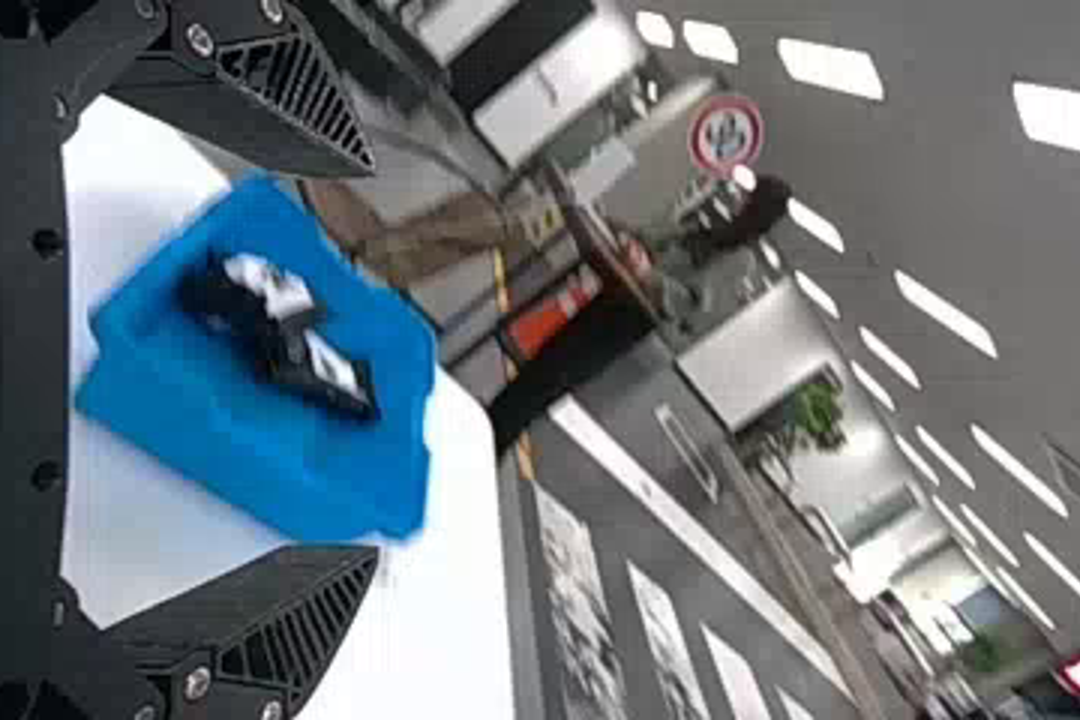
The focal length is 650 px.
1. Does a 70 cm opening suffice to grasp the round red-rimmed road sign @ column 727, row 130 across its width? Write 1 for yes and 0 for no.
1
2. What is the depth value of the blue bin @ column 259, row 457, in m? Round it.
0.40 m
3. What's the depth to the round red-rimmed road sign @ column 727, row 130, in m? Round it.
3.92 m
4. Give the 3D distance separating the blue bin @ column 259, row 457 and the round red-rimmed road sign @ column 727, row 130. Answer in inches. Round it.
154 in
